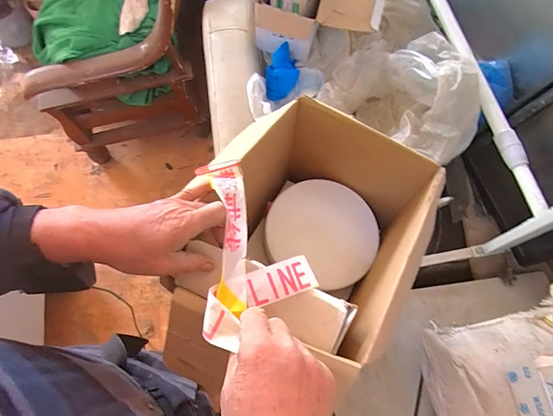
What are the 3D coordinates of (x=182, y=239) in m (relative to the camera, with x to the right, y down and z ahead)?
(-0.098, 0.032, 0.361)

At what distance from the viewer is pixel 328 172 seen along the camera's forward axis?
0.639 m

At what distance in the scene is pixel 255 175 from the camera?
529mm

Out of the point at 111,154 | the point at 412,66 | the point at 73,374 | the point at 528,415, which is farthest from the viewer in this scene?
the point at 111,154

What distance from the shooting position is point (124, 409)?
0.299 metres

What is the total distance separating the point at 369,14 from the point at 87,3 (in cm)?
101.8

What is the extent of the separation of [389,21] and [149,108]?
965mm

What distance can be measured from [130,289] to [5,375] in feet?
4.132

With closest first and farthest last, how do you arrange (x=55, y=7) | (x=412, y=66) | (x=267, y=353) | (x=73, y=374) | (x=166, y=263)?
1. (x=267, y=353)
2. (x=73, y=374)
3. (x=166, y=263)
4. (x=412, y=66)
5. (x=55, y=7)

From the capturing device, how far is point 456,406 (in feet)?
1.843

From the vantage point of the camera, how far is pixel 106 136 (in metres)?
1.511

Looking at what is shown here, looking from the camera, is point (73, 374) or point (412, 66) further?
point (412, 66)

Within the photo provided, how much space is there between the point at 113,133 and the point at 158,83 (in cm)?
37.3

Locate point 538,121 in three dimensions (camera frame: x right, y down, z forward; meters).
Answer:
(0.540, -0.178, 0.736)

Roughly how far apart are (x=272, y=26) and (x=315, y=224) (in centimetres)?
57.4

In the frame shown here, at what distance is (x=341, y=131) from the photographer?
0.533m

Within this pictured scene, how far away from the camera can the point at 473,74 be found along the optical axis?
2.337ft

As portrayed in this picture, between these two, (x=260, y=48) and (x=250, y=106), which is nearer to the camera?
(x=250, y=106)

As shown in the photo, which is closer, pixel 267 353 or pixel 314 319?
pixel 267 353

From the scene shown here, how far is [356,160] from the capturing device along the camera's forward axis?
578 millimetres

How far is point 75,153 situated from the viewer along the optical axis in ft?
5.339

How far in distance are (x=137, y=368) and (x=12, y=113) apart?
1.888 metres

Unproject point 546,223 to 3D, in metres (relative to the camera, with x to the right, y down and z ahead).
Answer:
(0.455, 0.027, 0.599)
